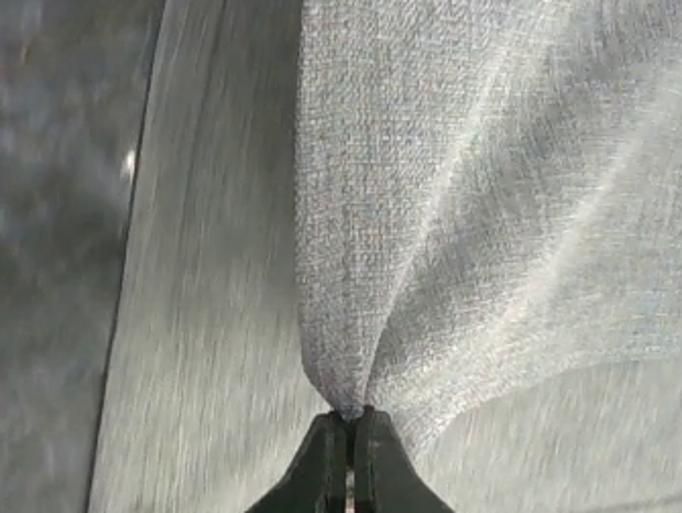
The napkin seen at <617, 141> to pixel <642, 21>, how far?
=> ~2.9 centimetres
I'd like to know the distance between pixel <672, 176> and pixel <139, 404>.
=> ~15.3 centimetres
Find the difference in distance from the camera, pixel <534, 450> versus pixel <261, 115>.
=> ~7.6 centimetres
